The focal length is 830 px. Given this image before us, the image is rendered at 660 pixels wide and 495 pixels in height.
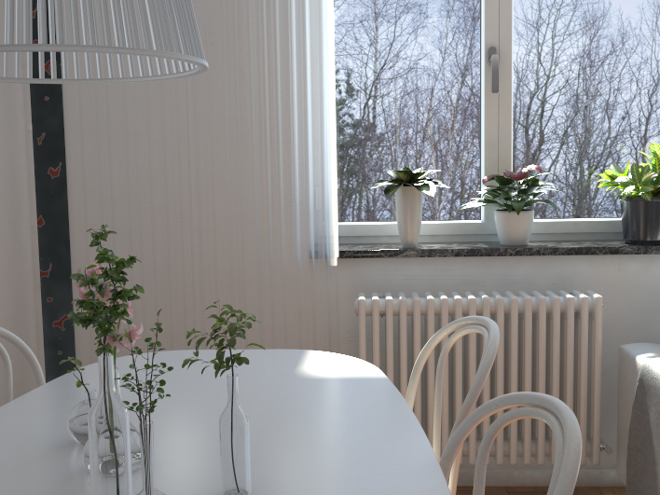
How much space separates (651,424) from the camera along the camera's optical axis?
103 inches

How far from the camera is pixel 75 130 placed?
10.2ft

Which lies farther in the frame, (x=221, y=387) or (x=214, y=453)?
(x=221, y=387)

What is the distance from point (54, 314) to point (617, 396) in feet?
7.29

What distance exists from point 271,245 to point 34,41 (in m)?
1.20

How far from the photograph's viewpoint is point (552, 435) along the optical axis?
301 cm

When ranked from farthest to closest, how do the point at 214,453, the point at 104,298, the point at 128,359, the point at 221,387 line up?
the point at 128,359 > the point at 221,387 > the point at 214,453 > the point at 104,298

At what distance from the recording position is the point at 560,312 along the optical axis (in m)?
3.01

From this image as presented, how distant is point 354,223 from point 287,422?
1860mm

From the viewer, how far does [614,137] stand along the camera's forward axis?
3363 millimetres

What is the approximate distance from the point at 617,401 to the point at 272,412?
1989mm

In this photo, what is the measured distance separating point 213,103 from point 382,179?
71cm

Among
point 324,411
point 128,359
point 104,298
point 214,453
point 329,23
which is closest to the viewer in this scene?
point 104,298

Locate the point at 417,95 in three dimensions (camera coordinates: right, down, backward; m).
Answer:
(0.35, -0.62, -3.37)

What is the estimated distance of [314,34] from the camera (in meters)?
3.02

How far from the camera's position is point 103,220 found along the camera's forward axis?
123 inches

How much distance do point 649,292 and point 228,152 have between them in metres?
1.67

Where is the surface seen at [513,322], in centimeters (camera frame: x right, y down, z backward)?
(65, 27, -297)

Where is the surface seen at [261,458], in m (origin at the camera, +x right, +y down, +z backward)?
(-0.12, 0.36, -1.41)

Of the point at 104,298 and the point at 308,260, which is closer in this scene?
the point at 104,298

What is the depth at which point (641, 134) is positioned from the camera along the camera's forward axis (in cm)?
336

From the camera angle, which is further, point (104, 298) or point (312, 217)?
point (312, 217)

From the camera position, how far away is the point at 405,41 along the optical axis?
3.35 m
